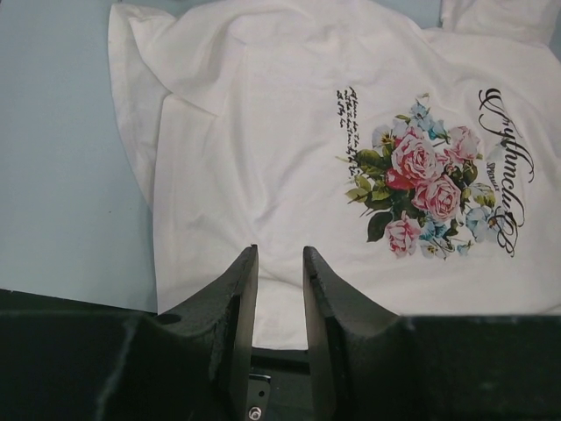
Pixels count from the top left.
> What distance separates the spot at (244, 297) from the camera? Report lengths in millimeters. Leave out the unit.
95
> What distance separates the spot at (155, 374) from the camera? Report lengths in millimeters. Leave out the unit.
41
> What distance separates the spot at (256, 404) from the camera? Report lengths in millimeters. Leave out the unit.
383
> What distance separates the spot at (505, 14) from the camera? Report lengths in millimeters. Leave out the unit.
477
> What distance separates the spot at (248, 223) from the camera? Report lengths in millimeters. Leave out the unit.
390
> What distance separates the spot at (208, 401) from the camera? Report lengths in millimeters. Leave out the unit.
65
